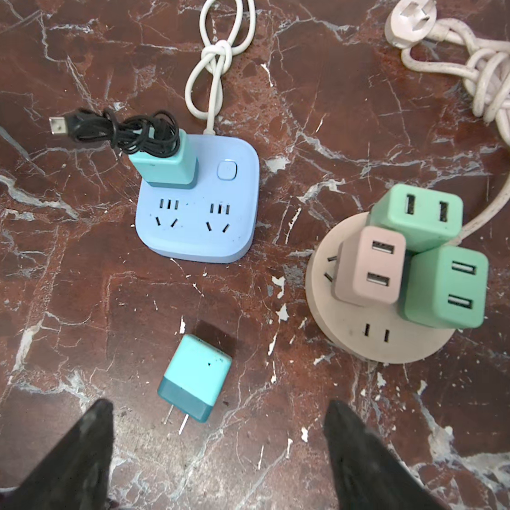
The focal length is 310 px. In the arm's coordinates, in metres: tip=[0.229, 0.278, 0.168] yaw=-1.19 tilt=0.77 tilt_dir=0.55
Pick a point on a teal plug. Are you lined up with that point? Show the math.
Teal plug: at (445, 302)
Where the gripper would land, going straight down: (244, 365)
Error right in the picture ≈ 0.115 m
Error up in the picture ≈ 0.037 m
Picture right, in the arm's axes = (cos(yaw), sin(yaw)) = (cos(-1.19), sin(-1.19)) = (0.372, -0.928)
Picture up, in the arm's axes = (-sin(yaw), cos(yaw)) = (0.928, 0.372)
Move = error right × picture right + error up × picture up = 0.115 × (0.372, -0.928) + 0.037 × (0.928, 0.372) = (0.077, -0.093) m
Goal = tip + move = (0.229, 0.278) + (0.077, -0.093) = (0.306, 0.185) m
Length of the move = √(0.077² + (-0.093)²) = 0.121 m
Lined up (within 0.02 m)? 0.121 ≥ 0.02, so no
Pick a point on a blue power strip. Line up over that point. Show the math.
Blue power strip: at (194, 224)
Where the gripper would land, going straight down: (244, 365)
Error right in the picture ≈ -0.035 m
Error up in the picture ≈ 0.100 m
Picture right, in the arm's axes = (cos(yaw), sin(yaw)) = (cos(-1.19), sin(-1.19)) = (0.372, -0.928)
Picture up, in the arm's axes = (-sin(yaw), cos(yaw)) = (0.928, 0.372)
Move = error right × picture right + error up × picture up = -0.035 × (0.372, -0.928) + 0.100 × (0.928, 0.372) = (0.080, 0.070) m
Goal = tip + move = (0.229, 0.278) + (0.080, 0.070) = (0.309, 0.348) m
Length of the move = √(0.080² + 0.070²) = 0.106 m
Lined up already (within 0.02 m)? 0.106 ≥ 0.02, so no
